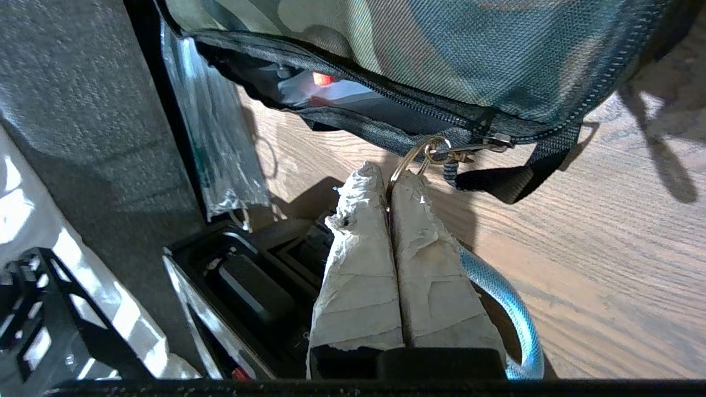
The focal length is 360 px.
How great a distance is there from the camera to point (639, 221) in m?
0.276

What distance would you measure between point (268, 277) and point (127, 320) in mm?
602

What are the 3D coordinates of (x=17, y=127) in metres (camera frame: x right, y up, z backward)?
(-0.490, 0.106, -0.511)

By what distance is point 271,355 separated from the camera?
0.299 metres

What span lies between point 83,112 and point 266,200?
34.4 cm

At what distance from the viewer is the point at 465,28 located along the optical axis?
0.133 meters

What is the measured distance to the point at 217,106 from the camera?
2.083 feet

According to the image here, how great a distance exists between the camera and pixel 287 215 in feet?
2.415

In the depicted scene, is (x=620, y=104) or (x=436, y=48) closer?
(x=436, y=48)

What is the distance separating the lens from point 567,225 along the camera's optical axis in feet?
1.046

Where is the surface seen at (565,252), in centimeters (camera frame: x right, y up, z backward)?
(20.0, -5.0, -33.4)

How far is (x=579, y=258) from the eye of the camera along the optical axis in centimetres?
32.7

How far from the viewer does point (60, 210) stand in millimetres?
594

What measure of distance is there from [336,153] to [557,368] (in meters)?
0.389

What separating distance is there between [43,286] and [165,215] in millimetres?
285

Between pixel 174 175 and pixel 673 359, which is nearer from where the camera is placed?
pixel 673 359

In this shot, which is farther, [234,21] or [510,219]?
[510,219]
